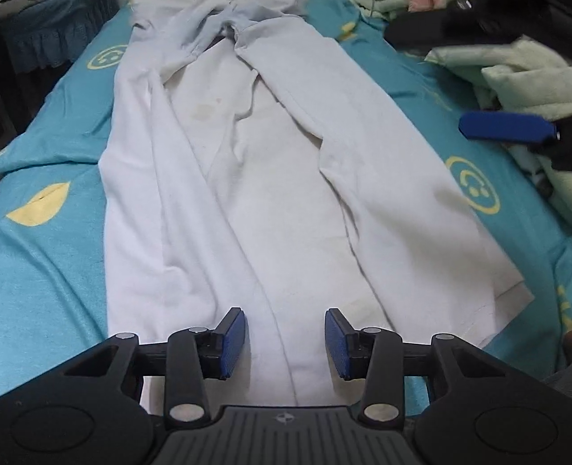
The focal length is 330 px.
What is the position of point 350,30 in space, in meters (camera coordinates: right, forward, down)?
(0.111, 0.487, -0.347)

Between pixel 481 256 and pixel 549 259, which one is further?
pixel 549 259

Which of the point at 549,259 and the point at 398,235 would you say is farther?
the point at 549,259

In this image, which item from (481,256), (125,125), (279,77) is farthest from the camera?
(279,77)

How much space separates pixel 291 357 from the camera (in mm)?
171

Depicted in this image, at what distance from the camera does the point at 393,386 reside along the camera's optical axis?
69mm

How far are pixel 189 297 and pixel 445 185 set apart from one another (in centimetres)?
21.6

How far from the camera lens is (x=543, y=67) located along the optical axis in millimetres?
253

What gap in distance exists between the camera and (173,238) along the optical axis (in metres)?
0.190

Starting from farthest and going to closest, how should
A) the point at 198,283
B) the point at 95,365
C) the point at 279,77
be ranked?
the point at 279,77 > the point at 198,283 > the point at 95,365

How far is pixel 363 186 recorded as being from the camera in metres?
0.250

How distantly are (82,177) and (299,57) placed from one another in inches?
10.37

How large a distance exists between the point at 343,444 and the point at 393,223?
194mm

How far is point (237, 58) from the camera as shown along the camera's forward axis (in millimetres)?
365

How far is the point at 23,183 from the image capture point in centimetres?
23.8

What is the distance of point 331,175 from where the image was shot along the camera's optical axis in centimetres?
25.2

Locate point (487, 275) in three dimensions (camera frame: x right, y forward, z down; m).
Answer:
(0.142, 0.202, 0.029)

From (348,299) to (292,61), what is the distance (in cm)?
27.3

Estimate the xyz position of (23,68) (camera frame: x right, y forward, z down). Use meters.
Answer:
(-0.869, 0.743, -0.548)

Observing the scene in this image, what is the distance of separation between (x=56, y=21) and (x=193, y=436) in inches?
44.29

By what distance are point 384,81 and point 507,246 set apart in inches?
10.39

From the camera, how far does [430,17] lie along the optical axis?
8.8 centimetres

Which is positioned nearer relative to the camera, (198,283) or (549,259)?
(198,283)
